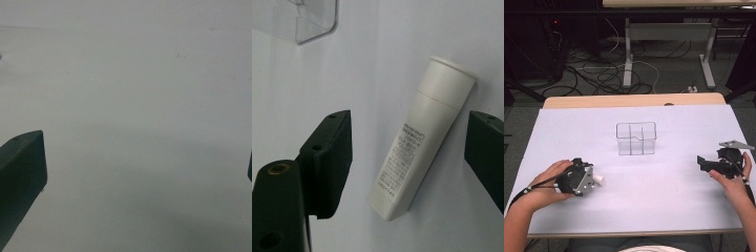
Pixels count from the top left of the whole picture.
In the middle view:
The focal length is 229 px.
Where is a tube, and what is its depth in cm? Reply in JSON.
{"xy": [422, 136], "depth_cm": 11.6}
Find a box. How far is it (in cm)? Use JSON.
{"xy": [285, 21], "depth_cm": 17.5}
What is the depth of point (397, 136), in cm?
12.3
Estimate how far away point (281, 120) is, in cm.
22.6
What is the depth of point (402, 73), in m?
0.149
